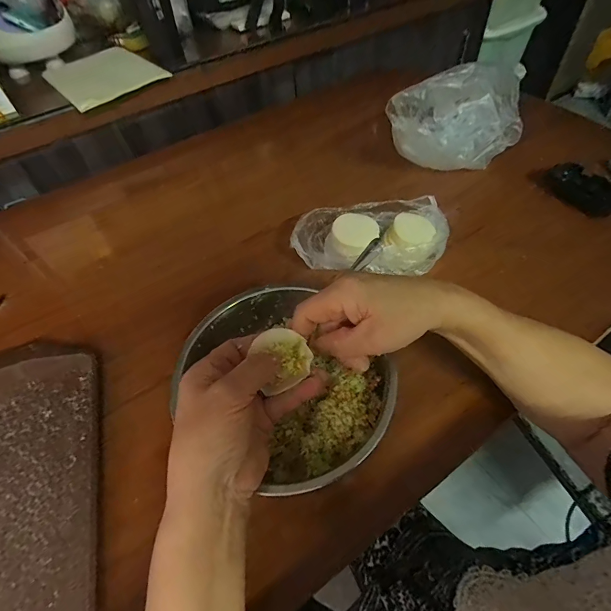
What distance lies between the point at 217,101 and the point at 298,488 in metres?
0.882

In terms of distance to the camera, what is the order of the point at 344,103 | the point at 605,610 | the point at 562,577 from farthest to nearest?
the point at 344,103, the point at 562,577, the point at 605,610

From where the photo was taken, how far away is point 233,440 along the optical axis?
227 mm

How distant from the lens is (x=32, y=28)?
0.701 m

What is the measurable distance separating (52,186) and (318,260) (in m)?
0.661

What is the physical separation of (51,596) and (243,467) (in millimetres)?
219

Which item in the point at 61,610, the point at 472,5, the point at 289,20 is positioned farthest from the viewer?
the point at 472,5

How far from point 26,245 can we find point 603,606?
3.422 ft

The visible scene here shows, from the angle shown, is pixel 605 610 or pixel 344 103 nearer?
pixel 605 610

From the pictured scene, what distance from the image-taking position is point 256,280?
50.2 cm

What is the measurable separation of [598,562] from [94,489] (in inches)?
15.66

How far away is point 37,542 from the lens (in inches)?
12.48

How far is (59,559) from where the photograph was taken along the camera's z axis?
309 millimetres

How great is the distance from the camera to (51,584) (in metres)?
0.299

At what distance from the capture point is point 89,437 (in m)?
0.367

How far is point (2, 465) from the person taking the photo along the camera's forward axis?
0.357m

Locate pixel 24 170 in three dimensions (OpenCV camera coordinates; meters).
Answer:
(-0.569, -0.273, 0.715)

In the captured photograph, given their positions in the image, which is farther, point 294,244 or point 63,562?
point 294,244

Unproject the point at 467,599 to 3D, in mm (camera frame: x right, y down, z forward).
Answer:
(116, 210, 263)

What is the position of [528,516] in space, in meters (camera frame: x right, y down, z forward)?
(0.626, 0.591, 1.033)

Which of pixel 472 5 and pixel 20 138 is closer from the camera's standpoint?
pixel 20 138

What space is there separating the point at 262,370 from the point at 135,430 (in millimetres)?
210

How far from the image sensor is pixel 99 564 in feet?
0.973
